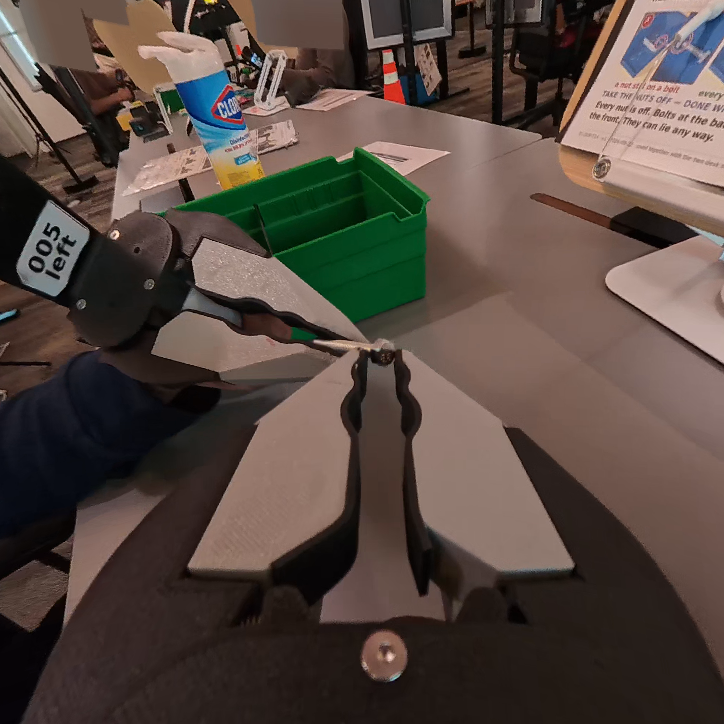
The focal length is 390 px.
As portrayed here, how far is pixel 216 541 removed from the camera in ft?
0.221

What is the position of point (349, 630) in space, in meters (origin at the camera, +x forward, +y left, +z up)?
(0.050, 0.001, -0.037)

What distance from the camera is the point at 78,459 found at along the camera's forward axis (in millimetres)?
294

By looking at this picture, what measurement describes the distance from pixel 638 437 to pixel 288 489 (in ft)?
0.857

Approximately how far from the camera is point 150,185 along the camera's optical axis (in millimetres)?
1018

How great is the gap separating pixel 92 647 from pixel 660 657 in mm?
79

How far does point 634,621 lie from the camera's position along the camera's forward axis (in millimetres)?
52

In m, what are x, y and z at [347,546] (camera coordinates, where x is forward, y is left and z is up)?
(0.070, 0.002, -0.035)

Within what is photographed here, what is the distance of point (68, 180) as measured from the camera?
194.05 inches

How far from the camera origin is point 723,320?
0.294 metres

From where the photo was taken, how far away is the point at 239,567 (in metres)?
0.063

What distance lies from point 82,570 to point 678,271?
543mm

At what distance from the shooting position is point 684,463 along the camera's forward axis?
0.224 metres

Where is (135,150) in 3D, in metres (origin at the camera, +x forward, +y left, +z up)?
(1.411, 0.752, 0.700)

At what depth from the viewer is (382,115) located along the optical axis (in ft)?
3.359
